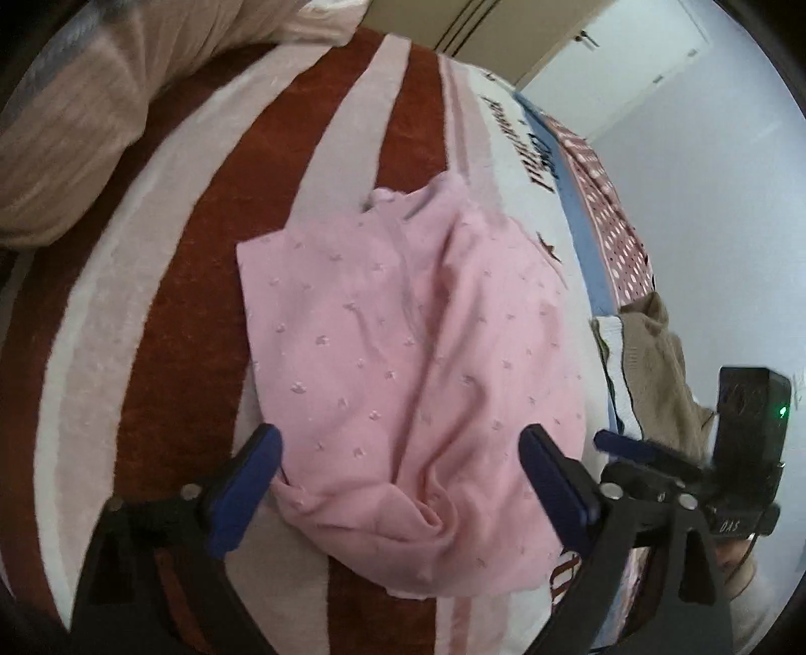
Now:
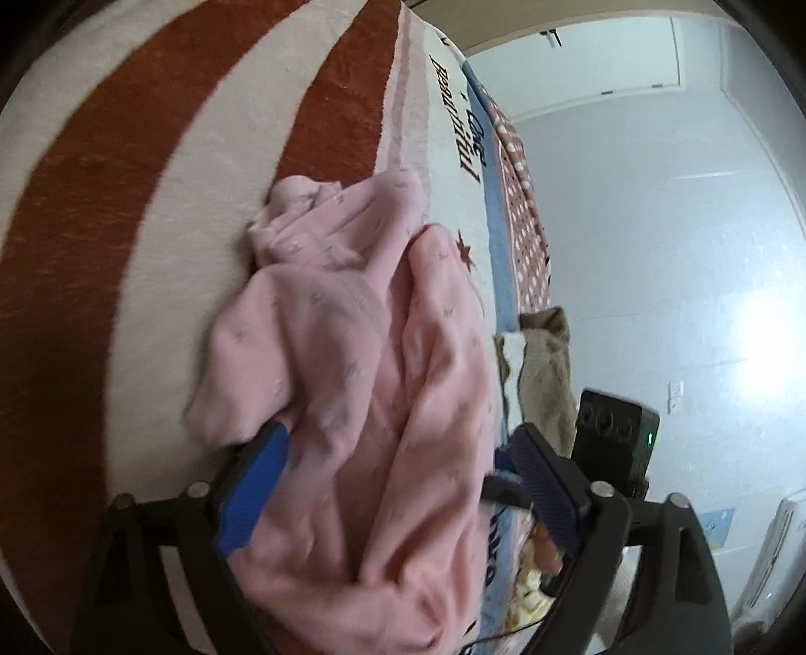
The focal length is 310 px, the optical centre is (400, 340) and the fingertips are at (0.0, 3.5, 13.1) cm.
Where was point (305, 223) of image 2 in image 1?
[381, 211]
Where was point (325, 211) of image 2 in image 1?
[396, 206]
